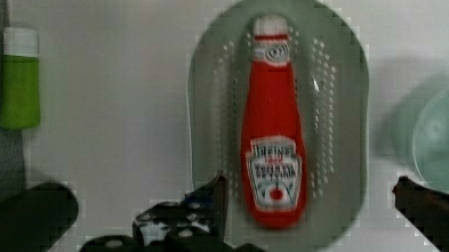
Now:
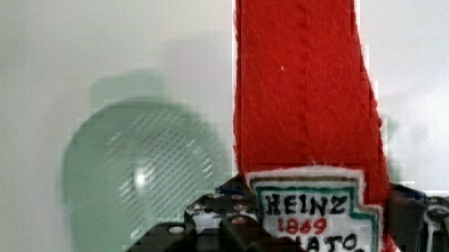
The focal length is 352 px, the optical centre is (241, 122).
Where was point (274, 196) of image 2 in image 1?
moved
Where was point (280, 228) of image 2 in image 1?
moved
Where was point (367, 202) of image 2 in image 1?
moved
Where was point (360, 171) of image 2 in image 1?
moved
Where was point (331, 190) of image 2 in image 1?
moved
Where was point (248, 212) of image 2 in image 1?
on the gripper
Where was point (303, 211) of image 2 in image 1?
moved
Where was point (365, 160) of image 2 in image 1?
moved
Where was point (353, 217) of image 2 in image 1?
moved
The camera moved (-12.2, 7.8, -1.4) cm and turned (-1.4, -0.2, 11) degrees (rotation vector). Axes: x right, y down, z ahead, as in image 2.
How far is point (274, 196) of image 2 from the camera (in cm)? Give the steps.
Match in image 1: it moved, so can't triangulate
Estimated depth ≈ 13.4 cm
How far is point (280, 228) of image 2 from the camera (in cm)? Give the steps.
Match in image 1: it moved, so can't triangulate
Estimated depth ≈ 13.4 cm
